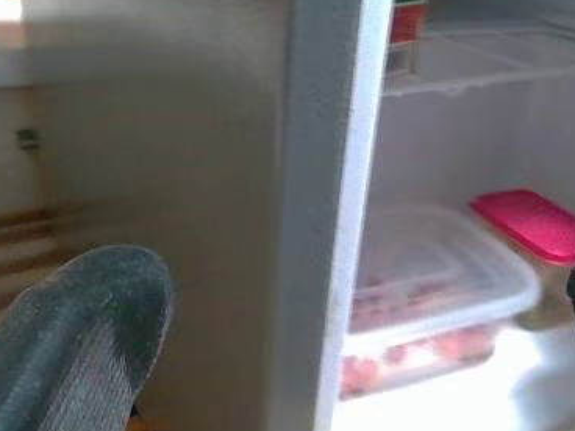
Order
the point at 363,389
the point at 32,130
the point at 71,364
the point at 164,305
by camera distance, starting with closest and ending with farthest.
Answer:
the point at 71,364 → the point at 164,305 → the point at 363,389 → the point at 32,130

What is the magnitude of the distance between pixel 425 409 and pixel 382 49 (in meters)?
0.277

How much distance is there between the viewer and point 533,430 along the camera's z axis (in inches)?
15.73

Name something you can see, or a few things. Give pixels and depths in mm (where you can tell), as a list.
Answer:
- clear food box [433, 297]
- pink-lidded box [539, 227]: 461 mm

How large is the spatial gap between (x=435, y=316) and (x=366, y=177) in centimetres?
21.6

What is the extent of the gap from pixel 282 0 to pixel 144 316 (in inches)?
4.47

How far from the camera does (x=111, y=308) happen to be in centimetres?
7.7

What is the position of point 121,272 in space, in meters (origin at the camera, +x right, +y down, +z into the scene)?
(-0.021, 0.007, 0.083)

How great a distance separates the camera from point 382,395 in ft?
1.314

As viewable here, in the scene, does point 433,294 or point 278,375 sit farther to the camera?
point 433,294

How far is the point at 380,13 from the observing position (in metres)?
0.185

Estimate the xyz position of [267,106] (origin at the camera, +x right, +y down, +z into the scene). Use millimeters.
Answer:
(-6, -33, 193)

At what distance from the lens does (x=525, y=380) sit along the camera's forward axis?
1.404 ft

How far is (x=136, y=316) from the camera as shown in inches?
3.34

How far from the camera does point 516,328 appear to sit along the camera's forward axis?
46.1cm

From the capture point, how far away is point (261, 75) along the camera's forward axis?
192mm

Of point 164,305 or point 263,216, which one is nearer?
point 164,305
